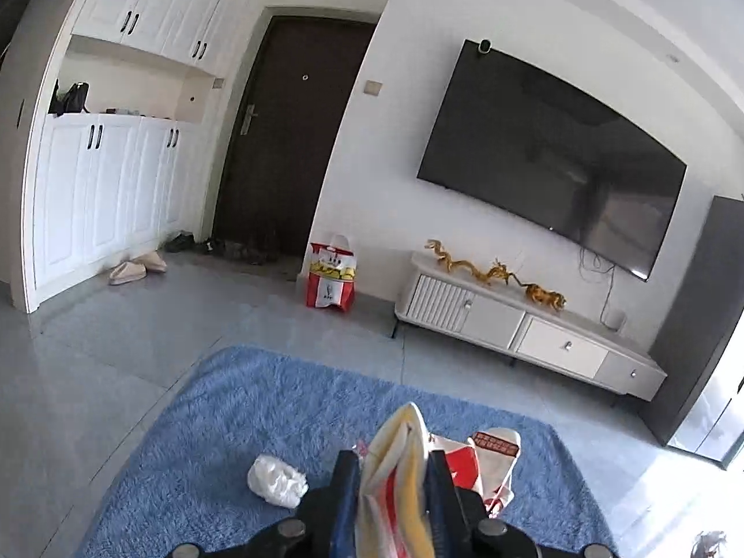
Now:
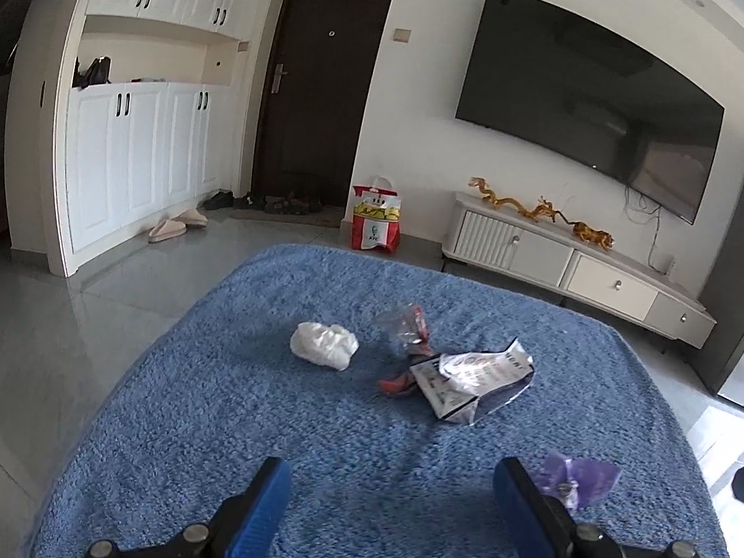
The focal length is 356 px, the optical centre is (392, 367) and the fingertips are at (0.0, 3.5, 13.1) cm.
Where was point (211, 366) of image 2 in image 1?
[179, 501]
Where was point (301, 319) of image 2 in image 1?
[256, 449]
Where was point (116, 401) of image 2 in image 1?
[101, 533]
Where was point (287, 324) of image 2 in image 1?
[243, 454]
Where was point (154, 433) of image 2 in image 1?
out of view
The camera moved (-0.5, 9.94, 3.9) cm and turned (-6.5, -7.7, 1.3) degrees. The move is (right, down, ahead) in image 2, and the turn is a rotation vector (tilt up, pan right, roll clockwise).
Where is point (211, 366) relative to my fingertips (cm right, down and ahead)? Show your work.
Match in image 1: (179, 501)
Lens distortion: too large to triangulate
Estimated depth ≈ 27.9 cm
Right of the camera ≈ -15.7 cm
Down from the camera ≈ -0.1 cm
From the fingertips = (right, down, depth) - fingertips = (-15.7, -0.1, 27.9) - (0.0, 3.5, 13.1) = (-15.7, -3.6, 14.8) cm
Would closing now pinch that exact spot? no
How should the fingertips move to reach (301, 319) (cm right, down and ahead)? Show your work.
Match in image 1: (256, 449)
Lens distortion: too large to triangulate
Estimated depth ≈ 35.9 cm
Right of the camera ≈ -9.5 cm
Down from the camera ≈ -5.0 cm
From the fingertips = (right, down, depth) - fingertips = (-9.5, -5.0, 35.9) - (0.0, 3.5, 13.1) = (-9.5, -8.5, 22.8) cm
Would closing now pinch that exact spot? no
